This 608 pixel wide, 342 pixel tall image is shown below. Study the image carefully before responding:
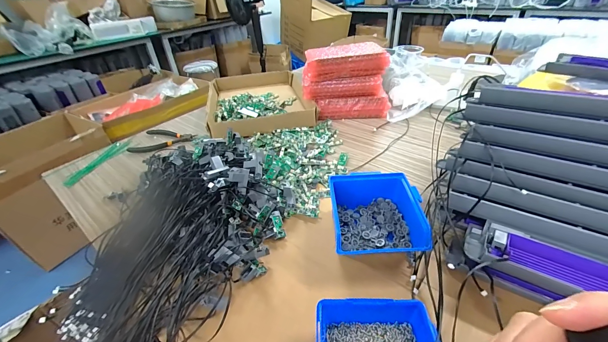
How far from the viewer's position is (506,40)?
224.7 centimetres

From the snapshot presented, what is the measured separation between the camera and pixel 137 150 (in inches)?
25.33

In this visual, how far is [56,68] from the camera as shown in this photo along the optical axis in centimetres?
172.3

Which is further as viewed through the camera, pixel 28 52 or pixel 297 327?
pixel 28 52

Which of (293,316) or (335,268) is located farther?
(335,268)

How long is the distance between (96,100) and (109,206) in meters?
1.435

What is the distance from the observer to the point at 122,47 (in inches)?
88.07

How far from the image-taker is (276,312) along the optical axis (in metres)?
0.332

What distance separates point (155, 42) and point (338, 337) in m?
2.650

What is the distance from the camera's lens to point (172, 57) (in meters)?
2.407

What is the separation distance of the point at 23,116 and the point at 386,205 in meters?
1.807

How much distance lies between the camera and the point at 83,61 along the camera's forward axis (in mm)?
1980

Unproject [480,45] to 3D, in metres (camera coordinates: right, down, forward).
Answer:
(1.507, -1.065, 2.352)

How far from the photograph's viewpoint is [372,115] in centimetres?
76.0

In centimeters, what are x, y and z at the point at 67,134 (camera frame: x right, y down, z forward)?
(-117.6, -17.9, 137.3)

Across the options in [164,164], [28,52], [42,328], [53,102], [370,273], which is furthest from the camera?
[28,52]

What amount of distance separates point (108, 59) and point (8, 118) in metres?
1.128

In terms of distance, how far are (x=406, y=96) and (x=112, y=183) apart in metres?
0.766

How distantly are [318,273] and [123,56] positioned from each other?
2.631 m

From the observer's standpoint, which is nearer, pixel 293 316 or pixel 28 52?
pixel 293 316

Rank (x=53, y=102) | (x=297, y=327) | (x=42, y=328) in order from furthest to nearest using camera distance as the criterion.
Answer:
(x=53, y=102) → (x=42, y=328) → (x=297, y=327)

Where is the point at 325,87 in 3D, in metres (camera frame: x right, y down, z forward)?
(0.057, -0.219, 0.727)

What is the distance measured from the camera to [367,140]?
65.1 centimetres
